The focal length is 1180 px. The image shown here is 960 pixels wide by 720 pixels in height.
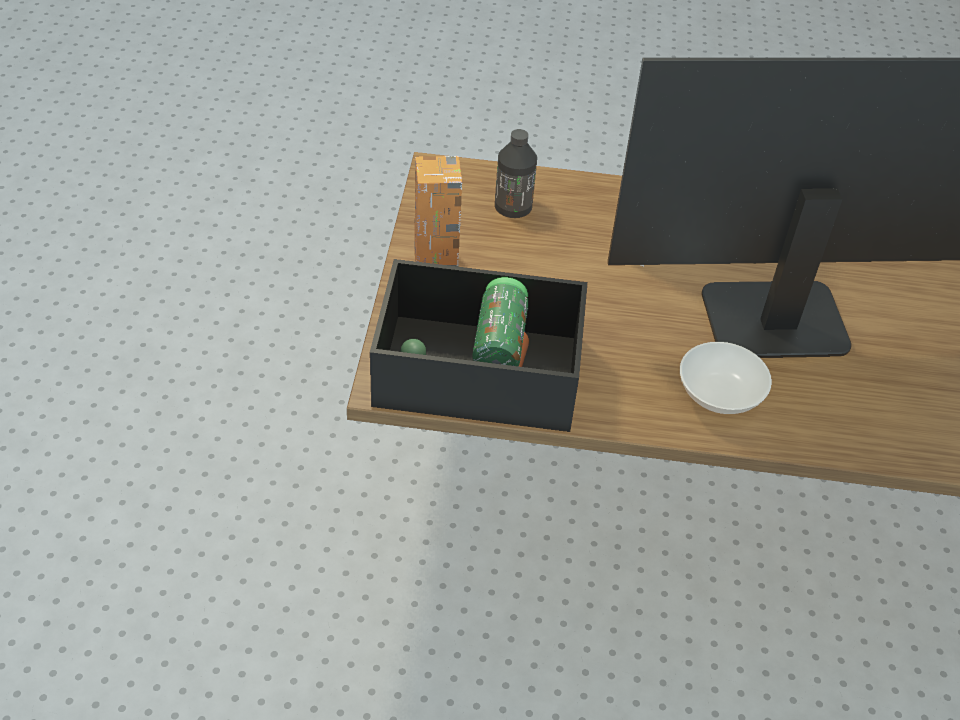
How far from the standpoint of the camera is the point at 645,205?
1.73 m

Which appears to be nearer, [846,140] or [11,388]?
[846,140]

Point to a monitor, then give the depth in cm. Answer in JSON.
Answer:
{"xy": [789, 181], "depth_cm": 171.7}

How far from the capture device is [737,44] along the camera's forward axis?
12.284ft

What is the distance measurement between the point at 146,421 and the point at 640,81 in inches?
58.14

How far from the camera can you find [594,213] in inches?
82.74

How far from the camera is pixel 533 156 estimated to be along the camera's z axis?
201.4 cm

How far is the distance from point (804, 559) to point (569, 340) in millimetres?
875

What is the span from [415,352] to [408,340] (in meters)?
0.03

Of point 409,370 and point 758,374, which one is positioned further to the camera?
point 758,374

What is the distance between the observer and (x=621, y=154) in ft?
10.91

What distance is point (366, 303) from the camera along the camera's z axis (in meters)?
2.87

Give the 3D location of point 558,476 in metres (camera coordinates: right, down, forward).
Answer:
(0.169, 0.251, 2.539)

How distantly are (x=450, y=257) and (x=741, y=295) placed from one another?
487mm

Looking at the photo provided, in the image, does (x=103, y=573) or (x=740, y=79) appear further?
(x=103, y=573)

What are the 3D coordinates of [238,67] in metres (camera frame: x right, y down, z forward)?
(-0.721, -0.873, 3.524)

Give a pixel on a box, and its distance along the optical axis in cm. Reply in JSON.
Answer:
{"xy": [437, 209], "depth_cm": 185.8}

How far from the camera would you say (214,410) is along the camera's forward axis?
2.62 metres

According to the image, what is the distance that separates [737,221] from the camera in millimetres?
1767
